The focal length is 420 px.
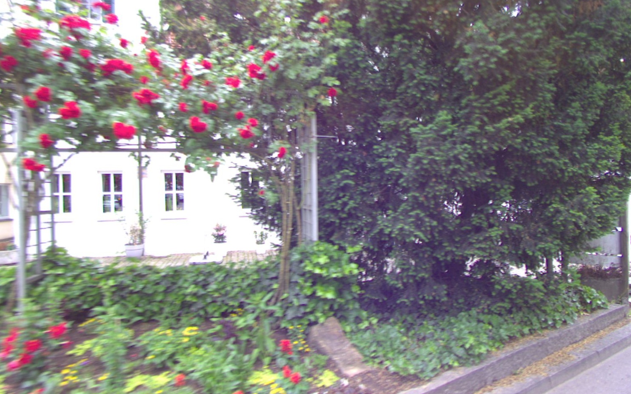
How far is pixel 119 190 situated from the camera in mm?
11826

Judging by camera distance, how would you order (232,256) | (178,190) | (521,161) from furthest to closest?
(178,190) → (232,256) → (521,161)

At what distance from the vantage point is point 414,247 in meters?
4.43

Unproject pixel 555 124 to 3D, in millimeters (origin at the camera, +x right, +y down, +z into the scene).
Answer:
(1966, -567, 3488)

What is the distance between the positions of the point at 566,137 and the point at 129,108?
3673 mm

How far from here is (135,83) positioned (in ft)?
10.8

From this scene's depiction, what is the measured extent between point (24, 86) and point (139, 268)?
7.33m

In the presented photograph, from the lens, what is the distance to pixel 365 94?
3.84 metres

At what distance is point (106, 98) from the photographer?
133 inches

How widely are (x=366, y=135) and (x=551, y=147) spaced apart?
5.20ft

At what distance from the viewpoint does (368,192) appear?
13.3 feet

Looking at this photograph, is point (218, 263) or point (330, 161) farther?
point (218, 263)

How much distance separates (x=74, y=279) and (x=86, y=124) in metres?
6.63

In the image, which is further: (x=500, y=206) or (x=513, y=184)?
(x=500, y=206)

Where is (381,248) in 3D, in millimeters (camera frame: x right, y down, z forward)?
(703, 520, 4488)

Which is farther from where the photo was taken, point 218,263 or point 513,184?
point 218,263

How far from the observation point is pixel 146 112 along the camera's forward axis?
3.29 m

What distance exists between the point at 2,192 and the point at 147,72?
1.44m

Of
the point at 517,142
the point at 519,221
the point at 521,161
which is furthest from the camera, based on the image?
the point at 519,221

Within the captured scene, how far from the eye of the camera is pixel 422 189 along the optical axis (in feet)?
11.2

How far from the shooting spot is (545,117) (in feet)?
11.9

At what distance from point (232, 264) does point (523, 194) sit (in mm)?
7763

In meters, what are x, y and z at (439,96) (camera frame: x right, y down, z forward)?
(1.04, -0.82, 3.57)
